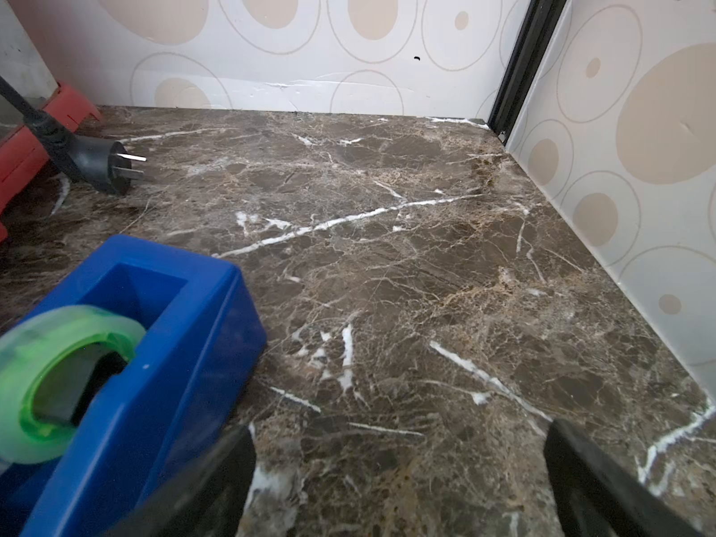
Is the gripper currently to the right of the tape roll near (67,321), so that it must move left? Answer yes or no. Yes.
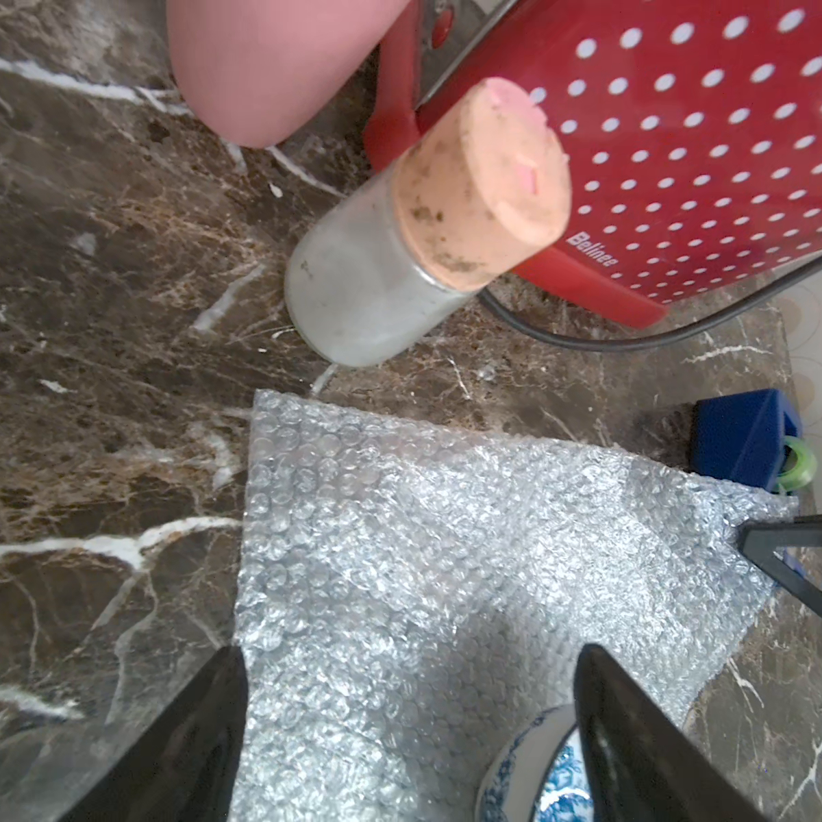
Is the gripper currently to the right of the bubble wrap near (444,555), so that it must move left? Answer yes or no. No.
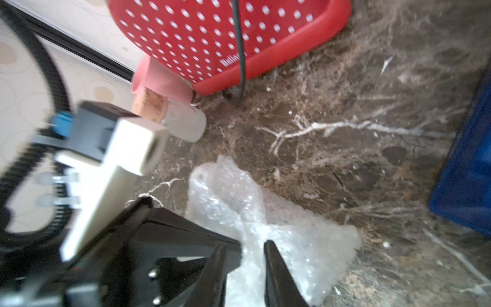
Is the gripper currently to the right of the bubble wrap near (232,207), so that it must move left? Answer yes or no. Yes.
